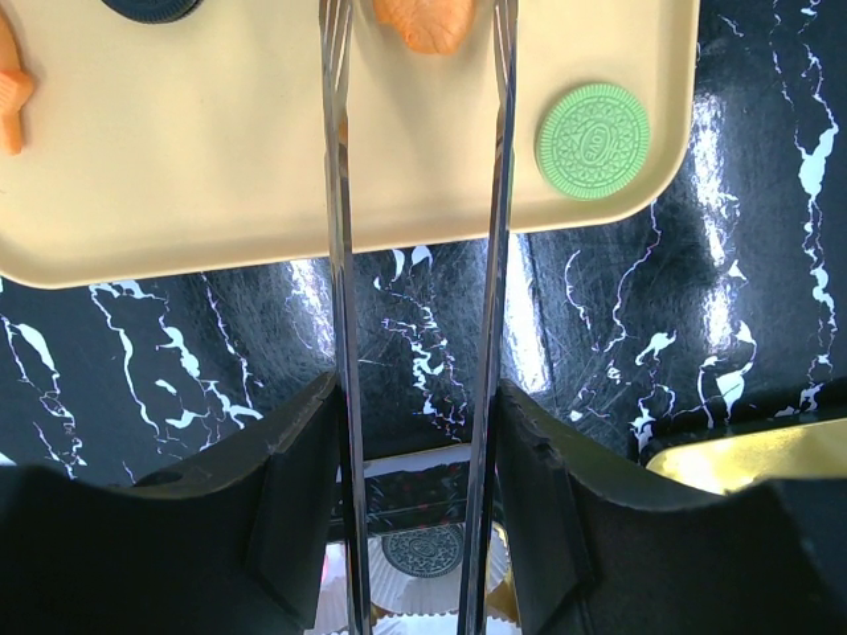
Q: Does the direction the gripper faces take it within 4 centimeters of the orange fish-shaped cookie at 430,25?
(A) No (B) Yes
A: (A) No
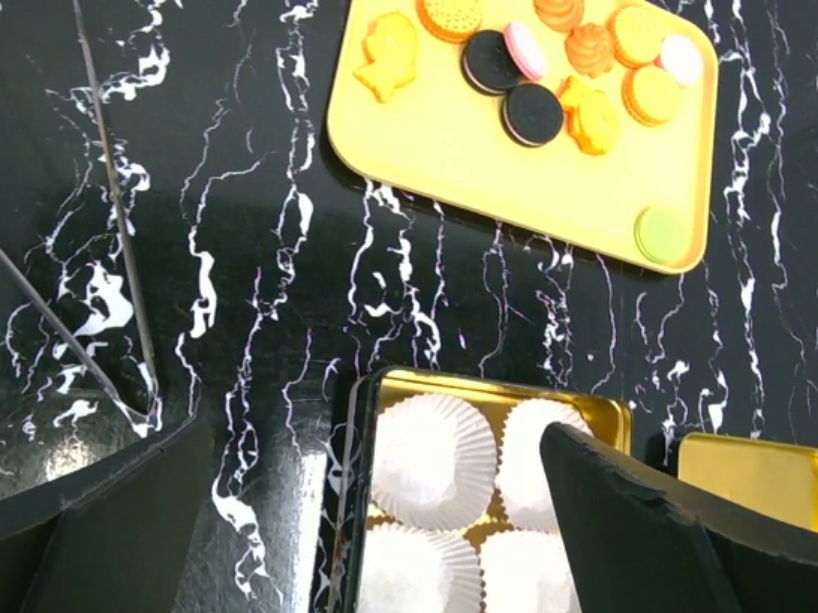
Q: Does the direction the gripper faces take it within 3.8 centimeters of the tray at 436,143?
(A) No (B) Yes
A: (A) No
